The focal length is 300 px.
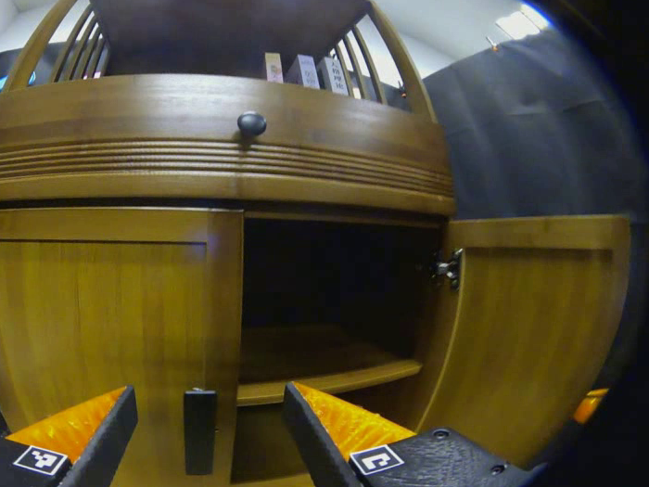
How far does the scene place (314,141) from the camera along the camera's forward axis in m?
0.274

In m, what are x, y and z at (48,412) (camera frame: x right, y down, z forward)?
(-0.249, 0.195, 0.148)

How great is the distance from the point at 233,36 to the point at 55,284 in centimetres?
67.7

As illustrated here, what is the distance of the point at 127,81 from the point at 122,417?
0.301 metres

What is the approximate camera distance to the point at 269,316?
549 mm

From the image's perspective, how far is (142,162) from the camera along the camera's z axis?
198 millimetres

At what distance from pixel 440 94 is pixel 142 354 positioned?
1296 millimetres

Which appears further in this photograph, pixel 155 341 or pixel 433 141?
pixel 433 141

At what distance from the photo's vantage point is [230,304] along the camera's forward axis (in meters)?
0.238

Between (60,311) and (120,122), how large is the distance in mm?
195

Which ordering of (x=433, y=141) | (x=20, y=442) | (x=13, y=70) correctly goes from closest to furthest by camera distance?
(x=20, y=442) → (x=13, y=70) → (x=433, y=141)

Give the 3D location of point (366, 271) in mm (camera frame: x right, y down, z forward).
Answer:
(73, 51, 500)

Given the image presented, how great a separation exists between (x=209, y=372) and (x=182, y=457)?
13.8 centimetres

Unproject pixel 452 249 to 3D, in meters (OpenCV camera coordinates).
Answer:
(0.158, 0.006, 0.336)

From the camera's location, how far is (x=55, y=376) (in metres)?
0.157

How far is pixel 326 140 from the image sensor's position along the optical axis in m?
0.280

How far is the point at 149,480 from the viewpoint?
0.198m

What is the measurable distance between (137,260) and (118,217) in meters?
0.043

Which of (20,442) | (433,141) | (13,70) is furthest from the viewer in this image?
(433,141)

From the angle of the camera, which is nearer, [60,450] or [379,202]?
[60,450]

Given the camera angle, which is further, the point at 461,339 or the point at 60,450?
the point at 461,339

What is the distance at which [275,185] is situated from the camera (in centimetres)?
25.1

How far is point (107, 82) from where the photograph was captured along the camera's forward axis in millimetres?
182
